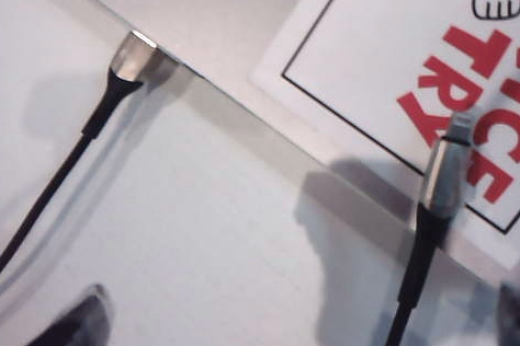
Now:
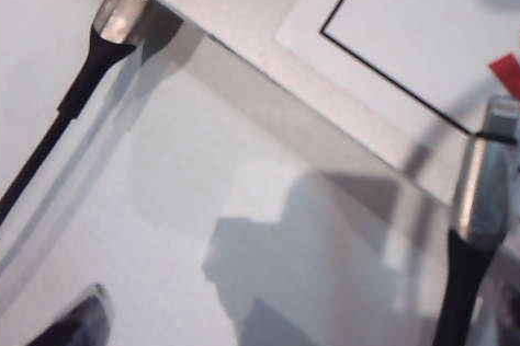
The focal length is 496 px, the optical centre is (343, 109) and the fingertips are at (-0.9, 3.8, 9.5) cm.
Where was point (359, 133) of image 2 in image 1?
[309, 147]
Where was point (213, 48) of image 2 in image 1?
[203, 85]
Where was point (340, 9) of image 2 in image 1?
[295, 59]
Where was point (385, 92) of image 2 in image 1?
[327, 118]
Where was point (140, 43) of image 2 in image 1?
[147, 80]
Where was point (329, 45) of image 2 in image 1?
[288, 84]
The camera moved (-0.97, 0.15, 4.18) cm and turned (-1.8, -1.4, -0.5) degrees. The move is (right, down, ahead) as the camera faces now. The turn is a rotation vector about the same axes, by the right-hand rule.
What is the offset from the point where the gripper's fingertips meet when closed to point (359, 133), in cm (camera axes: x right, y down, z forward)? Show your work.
In image 1: (309, 147)
Lens distortion: small
Without the rotation = (309, 147) rotated by (1.8, 1.4, 0.5) degrees = (321, 131)
Parallax in x = 321 - 359 = -38 px
Pixels from centre = 321 - 343 = -22 px
Depth = (focal length × move right - pixels from centre × move ahead) / parallax = (496 × (-0.97) - (-22) × 4.18) / (-38) = (-481.12 - (-91.96)) / (-38) = -389.16 / (-38) = 10.2 cm
Right of the camera = (x - centre x) × depth / focal length = (359 - 343) × 10.2 / 496 = 0.3 cm
Down from the camera = (y - centre y) × depth / focal length = (133 - 109) × 10.2 / 496 = 0.5 cm
Offset = (right, down, depth) - fingertips = (0.3, 0.5, 10.2) - (-0.9, 3.8, 9.5) = (1.2, -3.3, 0.7) cm
Would the fingertips close on that exact spot? no
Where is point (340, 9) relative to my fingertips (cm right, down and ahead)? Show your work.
In image 1: (295, 59)
Lens distortion: small
Without the rotation = (295, 59) rotated by (1.8, 1.4, 0.5) degrees = (308, 43)
Parallax in y = 43 - 9 = 34 px
Pixels from centre = 43 - 109 = -66 px
Depth = (focal length × move down - pixels from centre × move ahead) / parallax = (496 × 0.15 - (-66) × 4.18) / 34 = (74.4 - (-275.88)) / 34 = 350.28 / 34 = 10.3 cm
Right of the camera = (x - centre x) × depth / focal length = (340 - 343) × 10.3 / 496 = -0.1 cm
Down from the camera = (y - centre y) × depth / focal length = (9 - 109) × 10.3 / 496 = -2.1 cm
Offset = (right, down, depth) - fingertips = (-0.1, -2.1, 10.3) - (-0.9, 3.8, 9.5) = (0.8, -5.9, 0.8) cm
Would the fingertips close on that exact spot? no
